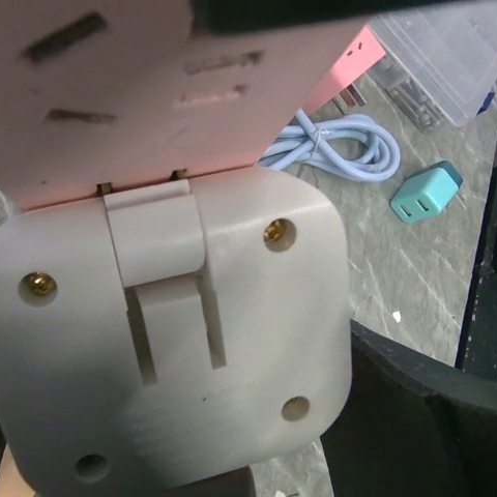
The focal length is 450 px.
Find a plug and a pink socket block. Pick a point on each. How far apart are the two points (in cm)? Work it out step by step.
Plug: pixel (426, 194), depth ≈ 36.1 cm
Pink socket block: pixel (364, 52), depth ≈ 33.5 cm
Difference in the image plane ≈ 12.0 cm
Depth difference = 36.1 - 33.5 = 2.6 cm
Straight-line distance = sqrt(difference in the image plane^2 + depth difference^2) = sqrt(12.0^2 + 2.6^2) = 12.3 cm
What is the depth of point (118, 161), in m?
0.07
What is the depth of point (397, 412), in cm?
8.1
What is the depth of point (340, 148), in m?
0.39
